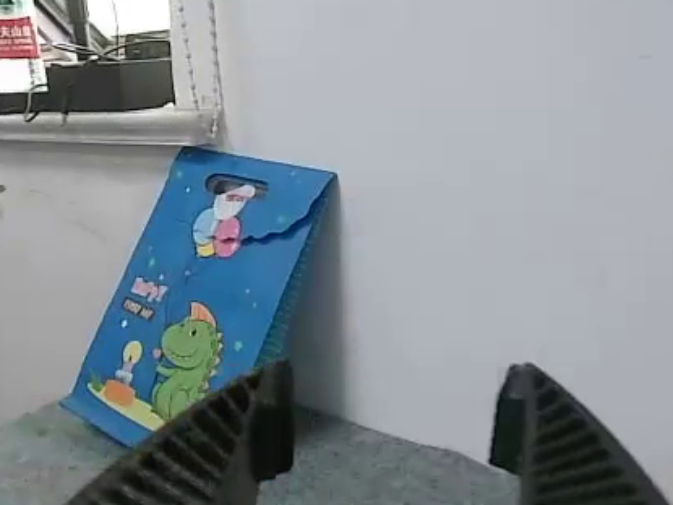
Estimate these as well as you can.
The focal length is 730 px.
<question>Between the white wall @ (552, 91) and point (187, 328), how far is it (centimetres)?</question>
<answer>~34.3 cm</answer>
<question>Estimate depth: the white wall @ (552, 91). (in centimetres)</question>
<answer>~46.9 cm</answer>
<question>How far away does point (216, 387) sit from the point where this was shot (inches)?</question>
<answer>~22.7 in</answer>
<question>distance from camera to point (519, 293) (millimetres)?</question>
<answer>~515 mm</answer>
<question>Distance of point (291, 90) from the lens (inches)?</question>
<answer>~23.8 in</answer>
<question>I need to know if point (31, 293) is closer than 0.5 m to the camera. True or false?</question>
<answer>false</answer>
